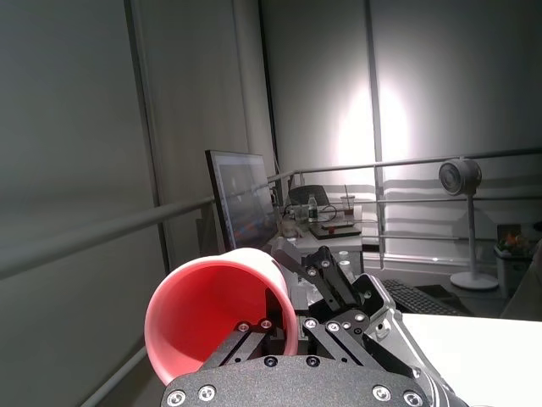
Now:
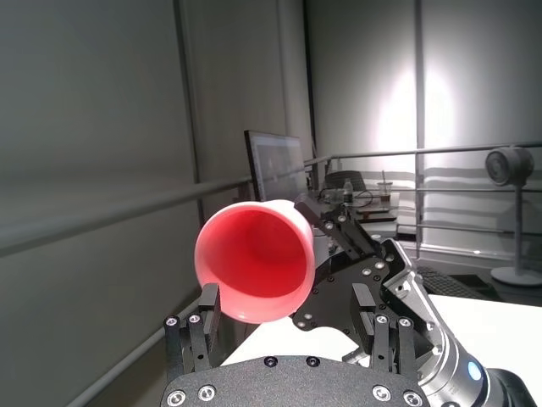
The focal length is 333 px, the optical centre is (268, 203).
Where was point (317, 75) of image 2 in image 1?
[276, 91]
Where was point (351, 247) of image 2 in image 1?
[333, 296]
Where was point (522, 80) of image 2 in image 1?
[465, 96]
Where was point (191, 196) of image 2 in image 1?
[151, 221]
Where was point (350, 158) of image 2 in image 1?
[312, 173]
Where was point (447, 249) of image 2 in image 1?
[409, 258]
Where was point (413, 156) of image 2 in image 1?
[372, 169]
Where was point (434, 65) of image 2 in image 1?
[387, 83]
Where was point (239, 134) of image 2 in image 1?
[200, 153]
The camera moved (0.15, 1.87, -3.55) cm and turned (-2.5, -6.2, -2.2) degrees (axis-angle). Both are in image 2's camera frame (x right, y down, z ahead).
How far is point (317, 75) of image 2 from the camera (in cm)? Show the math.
In image 1: (276, 91)
Lens distortion: small
Without the rotation = (276, 91) rotated by (2.5, 6.2, 2.2) degrees = (317, 75)
Disparity in x = 317 - 317 = 0 px, too small to triangulate
Estimated depth: about 328.7 cm
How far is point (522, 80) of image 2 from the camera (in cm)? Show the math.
In image 1: (465, 96)
Lens distortion: small
Without the rotation = (465, 96) rotated by (2.5, 6.2, 2.2) degrees = (526, 80)
Disparity in x = 526 - 522 = 4 px, too small to triangulate
Estimated depth: about 252.2 cm
